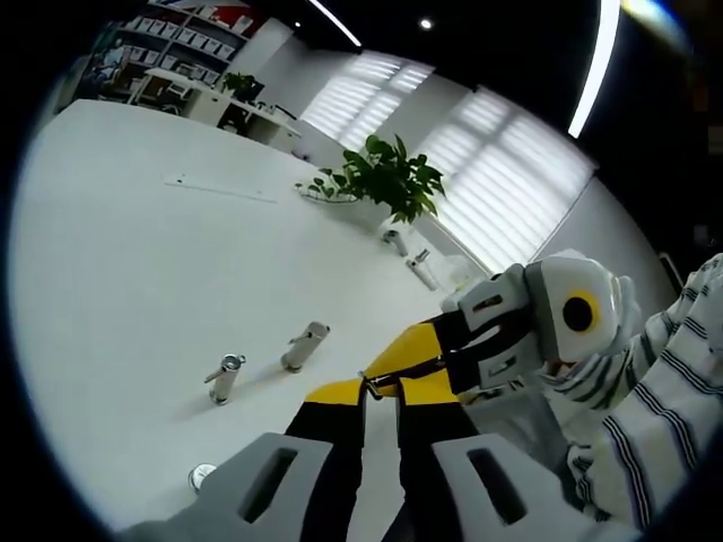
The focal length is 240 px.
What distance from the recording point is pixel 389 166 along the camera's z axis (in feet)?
2.53

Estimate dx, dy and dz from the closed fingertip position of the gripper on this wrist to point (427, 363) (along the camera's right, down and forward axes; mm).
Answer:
(25, -8, 13)

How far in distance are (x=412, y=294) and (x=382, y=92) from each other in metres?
3.37

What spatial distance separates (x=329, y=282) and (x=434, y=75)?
343.8 cm

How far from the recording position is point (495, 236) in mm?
2189

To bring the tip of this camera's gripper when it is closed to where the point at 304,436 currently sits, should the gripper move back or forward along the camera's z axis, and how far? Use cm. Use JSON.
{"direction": "back", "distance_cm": 5.4}

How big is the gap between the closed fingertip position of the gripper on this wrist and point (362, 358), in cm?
21.7

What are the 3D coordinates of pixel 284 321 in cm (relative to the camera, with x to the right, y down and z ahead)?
(-11.6, 5.7, 27.7)

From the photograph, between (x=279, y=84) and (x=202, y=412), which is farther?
(x=279, y=84)

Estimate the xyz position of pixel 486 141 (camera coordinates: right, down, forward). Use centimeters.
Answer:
(119.7, -147.5, 214.4)

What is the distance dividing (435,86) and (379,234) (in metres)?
2.79

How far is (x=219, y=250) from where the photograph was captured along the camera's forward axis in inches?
11.04

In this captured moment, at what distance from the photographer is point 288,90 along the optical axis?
11.582ft

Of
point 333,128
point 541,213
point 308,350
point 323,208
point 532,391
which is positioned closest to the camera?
point 308,350

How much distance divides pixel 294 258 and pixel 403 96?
127.98 inches

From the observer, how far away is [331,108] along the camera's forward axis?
3.09 metres

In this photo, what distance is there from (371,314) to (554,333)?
33.8 centimetres

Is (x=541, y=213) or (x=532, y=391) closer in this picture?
(x=532, y=391)

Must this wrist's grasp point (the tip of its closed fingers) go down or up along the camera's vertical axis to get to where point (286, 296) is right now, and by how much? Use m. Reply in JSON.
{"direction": "up", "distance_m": 0.029}

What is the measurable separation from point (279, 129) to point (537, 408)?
3425 mm

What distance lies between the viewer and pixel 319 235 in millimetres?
552

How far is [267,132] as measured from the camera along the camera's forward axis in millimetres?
2605

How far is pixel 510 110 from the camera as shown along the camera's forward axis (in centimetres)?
196.9

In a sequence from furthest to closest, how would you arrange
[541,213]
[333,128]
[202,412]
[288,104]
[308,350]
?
[288,104] > [333,128] > [541,213] > [308,350] > [202,412]

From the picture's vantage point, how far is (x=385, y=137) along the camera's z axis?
267.0 centimetres

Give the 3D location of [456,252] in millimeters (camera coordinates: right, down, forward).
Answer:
(803, -234, 2329)

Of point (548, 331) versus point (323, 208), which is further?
point (323, 208)
